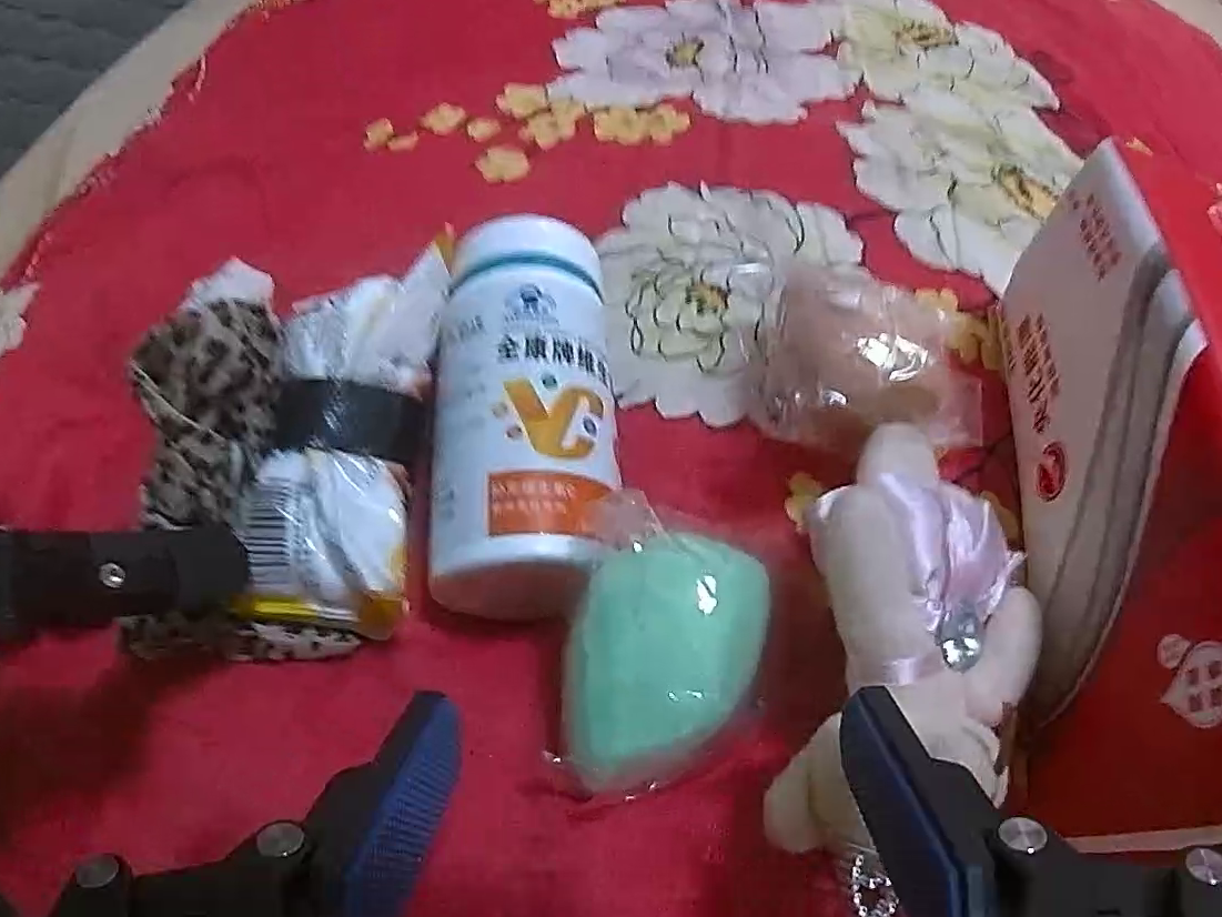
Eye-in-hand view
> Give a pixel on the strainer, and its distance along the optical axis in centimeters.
I can't find the strainer in this picture.
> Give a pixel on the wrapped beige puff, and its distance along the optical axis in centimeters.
852,368, 16 centimetres
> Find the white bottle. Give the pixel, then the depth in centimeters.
531,412, 16 centimetres
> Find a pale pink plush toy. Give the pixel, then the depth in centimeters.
919,578, 14 centimetres
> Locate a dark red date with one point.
This photo doesn't show any dark red date.
